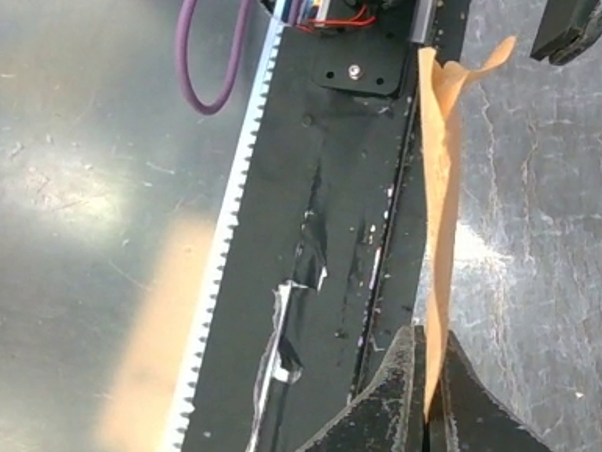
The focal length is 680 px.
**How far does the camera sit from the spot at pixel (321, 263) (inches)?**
19.9 inches

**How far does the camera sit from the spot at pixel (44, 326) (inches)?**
21.8 inches

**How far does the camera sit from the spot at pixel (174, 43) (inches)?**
23.3 inches

